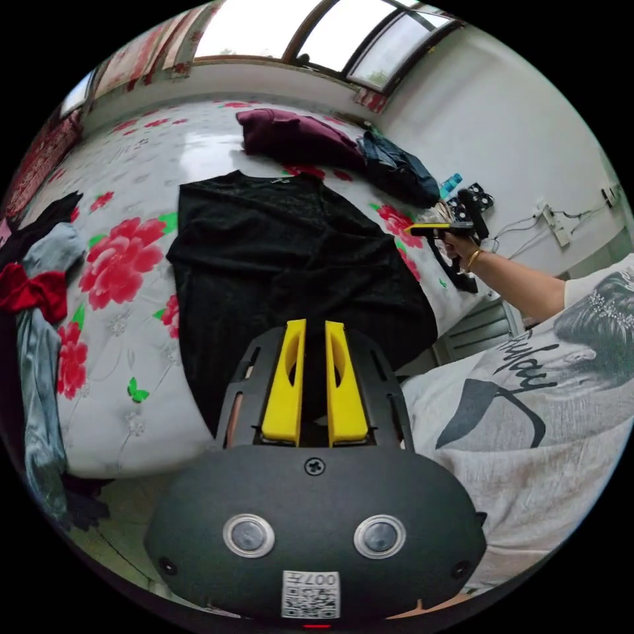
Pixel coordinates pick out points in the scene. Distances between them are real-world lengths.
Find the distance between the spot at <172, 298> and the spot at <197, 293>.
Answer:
roughly 45 millimeters
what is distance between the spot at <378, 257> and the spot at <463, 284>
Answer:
Best guess: 454 millimeters.
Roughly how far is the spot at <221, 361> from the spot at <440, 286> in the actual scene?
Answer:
It comes to 634 millimeters.
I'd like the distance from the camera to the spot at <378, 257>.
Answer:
Somewhere near 419 millimeters.
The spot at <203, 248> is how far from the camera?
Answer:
Looks like 263 millimeters.
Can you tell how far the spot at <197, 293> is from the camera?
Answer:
Around 244 millimeters.
